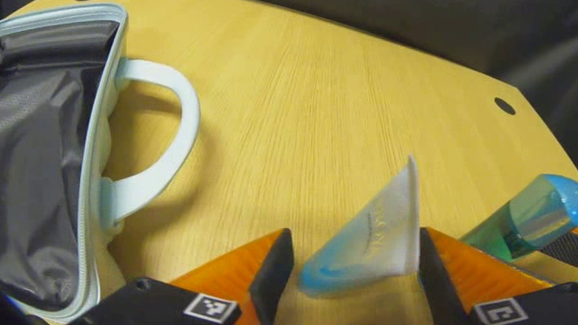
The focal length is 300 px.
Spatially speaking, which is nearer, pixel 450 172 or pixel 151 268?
pixel 151 268

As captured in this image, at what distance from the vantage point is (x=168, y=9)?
1.293 feet

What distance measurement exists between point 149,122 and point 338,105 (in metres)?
0.208

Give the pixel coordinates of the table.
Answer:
[325,93]

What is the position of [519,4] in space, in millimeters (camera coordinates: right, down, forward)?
(452, -357, 359)

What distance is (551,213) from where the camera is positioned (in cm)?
9.0

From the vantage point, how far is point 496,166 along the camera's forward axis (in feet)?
1.033

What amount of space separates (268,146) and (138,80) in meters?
0.133

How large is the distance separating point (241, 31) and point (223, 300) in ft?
1.365

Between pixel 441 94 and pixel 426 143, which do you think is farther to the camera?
pixel 441 94

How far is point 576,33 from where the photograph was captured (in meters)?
0.365

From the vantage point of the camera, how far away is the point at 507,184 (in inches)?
11.59

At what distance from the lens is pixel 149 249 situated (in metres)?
0.176

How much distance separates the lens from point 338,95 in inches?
13.40

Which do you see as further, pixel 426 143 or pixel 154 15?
pixel 154 15

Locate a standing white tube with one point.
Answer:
(370, 234)

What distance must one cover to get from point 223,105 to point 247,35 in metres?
0.180

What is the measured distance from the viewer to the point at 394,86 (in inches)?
15.26

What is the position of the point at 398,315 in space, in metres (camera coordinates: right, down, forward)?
(0.068, 0.130, 0.174)
